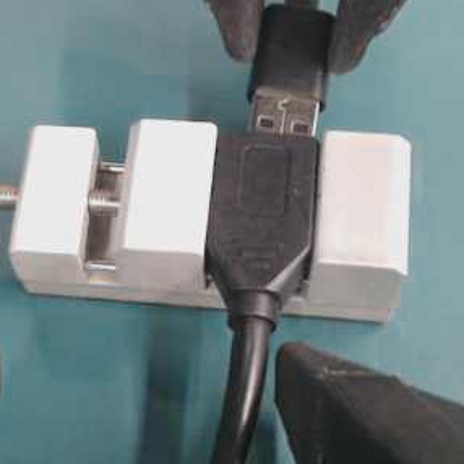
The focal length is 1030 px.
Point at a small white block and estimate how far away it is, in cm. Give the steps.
Pixel: (167, 179)
Edge pixels: (155, 287), (170, 120)
Span in pixels = √((170 − 155)² + (287 − 120)²) = 168 px
Physical span ≈ 2.8 cm
Depth = focal length × physical span / span in pixels = 1030 × 2.8 / 168 = 17.2 cm
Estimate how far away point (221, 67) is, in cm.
20.7
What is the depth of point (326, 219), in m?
0.167
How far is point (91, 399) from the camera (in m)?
0.180
